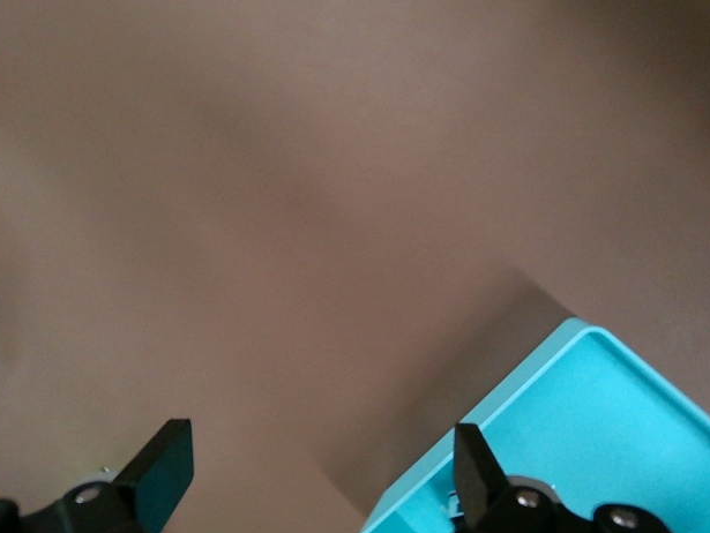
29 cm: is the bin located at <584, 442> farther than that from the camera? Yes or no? Yes.
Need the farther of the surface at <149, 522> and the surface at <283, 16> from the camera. The surface at <283, 16> lies farther out.
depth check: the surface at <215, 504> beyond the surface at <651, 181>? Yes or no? Yes.
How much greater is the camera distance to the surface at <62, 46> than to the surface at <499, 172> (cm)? by 11.0 cm
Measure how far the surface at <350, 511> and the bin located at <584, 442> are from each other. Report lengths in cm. Roughly 25.8 cm in a straight line.
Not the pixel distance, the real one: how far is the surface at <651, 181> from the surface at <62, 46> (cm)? Approximately 64.3 cm.
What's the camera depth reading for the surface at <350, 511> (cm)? It's 49.3 cm away.
